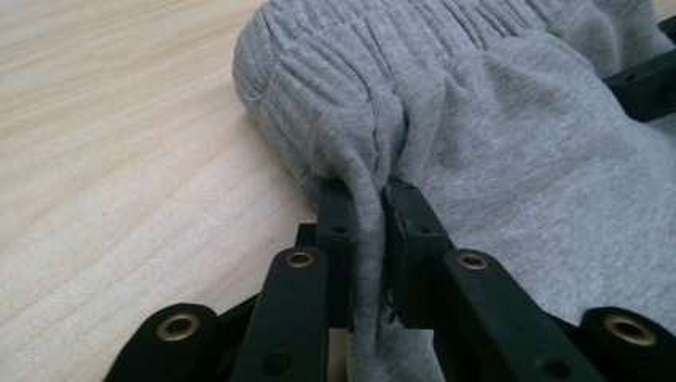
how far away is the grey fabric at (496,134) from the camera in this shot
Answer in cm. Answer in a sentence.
The depth of the grey fabric at (496,134) is 11.0 centimeters.
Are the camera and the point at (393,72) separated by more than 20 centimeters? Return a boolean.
False
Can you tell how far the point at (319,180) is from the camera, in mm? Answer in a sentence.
The distance from the camera to the point at (319,180) is 98 millimeters.
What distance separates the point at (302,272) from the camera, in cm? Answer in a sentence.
The point at (302,272) is at a depth of 6.7 centimeters.
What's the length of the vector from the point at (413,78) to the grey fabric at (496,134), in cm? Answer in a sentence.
The point at (413,78) and the grey fabric at (496,134) are 3.2 centimeters apart.
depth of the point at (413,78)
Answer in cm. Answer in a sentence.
From where the picture was taken, the point at (413,78) is about 10.4 centimeters away.
